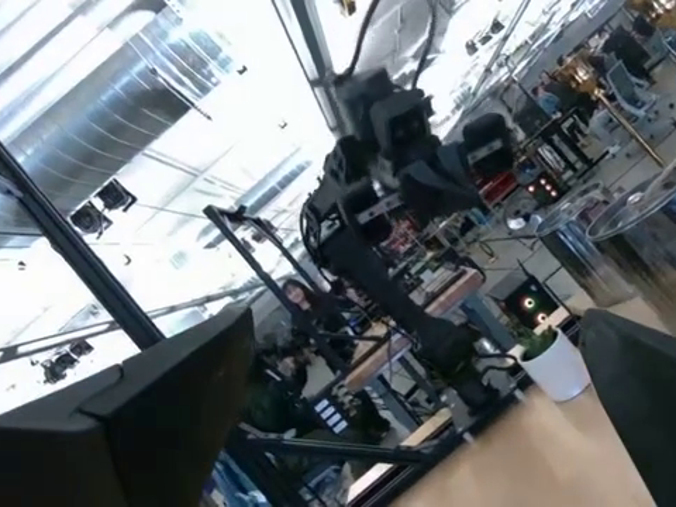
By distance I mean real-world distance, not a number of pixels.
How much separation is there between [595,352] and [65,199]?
3.509m

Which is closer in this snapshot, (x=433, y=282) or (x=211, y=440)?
(x=211, y=440)

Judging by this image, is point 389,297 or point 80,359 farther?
point 80,359

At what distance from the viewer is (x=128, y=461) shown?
6.6cm

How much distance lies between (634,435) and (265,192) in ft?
17.267

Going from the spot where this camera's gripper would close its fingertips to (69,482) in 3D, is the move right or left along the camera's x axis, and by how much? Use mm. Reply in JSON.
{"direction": "left", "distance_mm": 51}

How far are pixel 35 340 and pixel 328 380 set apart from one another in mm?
3003

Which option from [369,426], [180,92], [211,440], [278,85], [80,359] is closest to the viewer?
[211,440]

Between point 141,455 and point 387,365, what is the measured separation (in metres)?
2.010

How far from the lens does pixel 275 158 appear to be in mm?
5196

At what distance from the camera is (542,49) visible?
4.737 metres

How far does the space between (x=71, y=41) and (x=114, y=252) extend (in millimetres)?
2949

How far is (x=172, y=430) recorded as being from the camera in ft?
0.248

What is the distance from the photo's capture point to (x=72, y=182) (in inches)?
118.23

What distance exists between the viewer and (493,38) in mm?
4722

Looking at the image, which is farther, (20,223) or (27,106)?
(20,223)

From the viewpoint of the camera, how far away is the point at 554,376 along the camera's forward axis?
596mm

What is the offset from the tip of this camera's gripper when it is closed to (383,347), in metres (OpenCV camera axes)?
(0.189, 0.402, 1.937)

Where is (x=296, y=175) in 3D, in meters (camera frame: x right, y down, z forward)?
(-0.452, -0.880, 5.200)

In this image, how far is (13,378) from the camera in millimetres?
4178

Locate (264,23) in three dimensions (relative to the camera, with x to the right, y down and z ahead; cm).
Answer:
(-45.9, -145.4, 291.5)

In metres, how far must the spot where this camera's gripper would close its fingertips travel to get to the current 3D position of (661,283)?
0.227

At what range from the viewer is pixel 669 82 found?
471.0 cm

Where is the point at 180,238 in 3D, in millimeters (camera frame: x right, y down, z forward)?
(-1724, -165, 5236)

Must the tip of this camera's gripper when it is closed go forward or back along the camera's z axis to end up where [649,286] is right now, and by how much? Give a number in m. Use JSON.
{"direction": "forward", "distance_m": 0.154}

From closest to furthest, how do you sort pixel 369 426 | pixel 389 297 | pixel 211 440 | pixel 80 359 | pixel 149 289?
1. pixel 211 440
2. pixel 389 297
3. pixel 369 426
4. pixel 80 359
5. pixel 149 289

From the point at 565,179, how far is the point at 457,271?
3.507 metres
